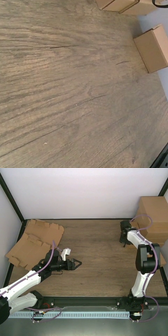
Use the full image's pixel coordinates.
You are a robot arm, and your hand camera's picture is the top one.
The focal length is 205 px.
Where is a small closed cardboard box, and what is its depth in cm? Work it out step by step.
Position in the image: (155, 48)
Opposite edges: (147, 31), (164, 67)
Size in pixels = √((164 - 147)² + (67 - 31)²) = 40 px
Physical size ≈ 11.0 cm
Distance = focal length · physical size / size in pixels = 205 · 11.0 / 40 = 56.4 cm
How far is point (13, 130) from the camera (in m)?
0.25
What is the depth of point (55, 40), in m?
0.34
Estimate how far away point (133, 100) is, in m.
0.49
